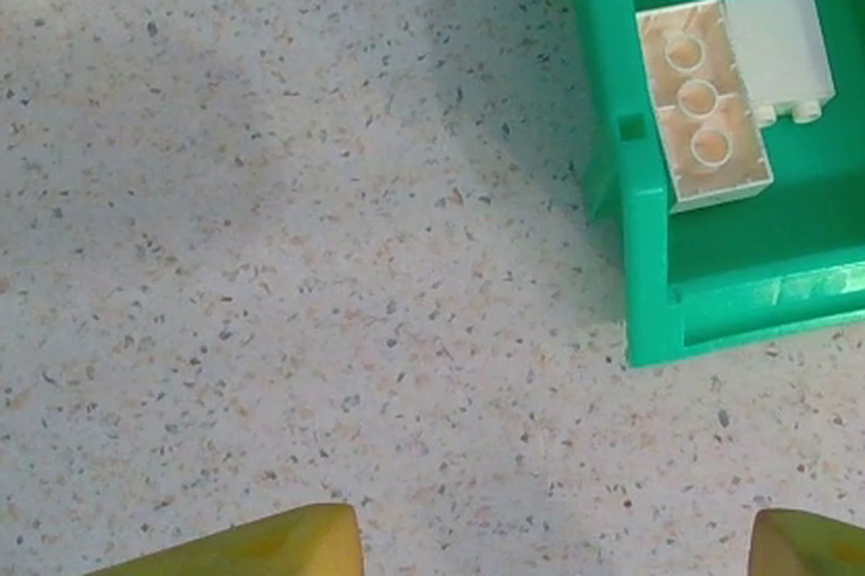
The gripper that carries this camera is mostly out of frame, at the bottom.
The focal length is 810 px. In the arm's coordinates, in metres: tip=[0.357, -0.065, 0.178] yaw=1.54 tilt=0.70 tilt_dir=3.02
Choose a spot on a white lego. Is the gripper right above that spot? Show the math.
White lego: at (712, 140)
Where the gripper would land: (514, 481)
Error right in the picture ~ 0.060 m
Error up in the picture ~ 0.105 m
Picture right, in the arm's axes = (cos(yaw), sin(yaw)) = (cos(1.54), sin(1.54)) = (0.031, 1.000)
Picture up, in the arm's axes = (-sin(yaw), cos(yaw)) = (-1.000, 0.031)
Move = error right * picture right + error up * picture up = 0.060 * (0.031, 1.000) + 0.105 * (-1.000, 0.031) = (-0.103, 0.063) m
New position = tip + move = (0.357, -0.065) + (-0.103, 0.063) = (0.254, -0.002) m
Length of the move = sqrt((-0.103)**2 + 0.063**2) = 0.121 m
Lined up (within 0.02 m)? 0.121 >= 0.02, so no
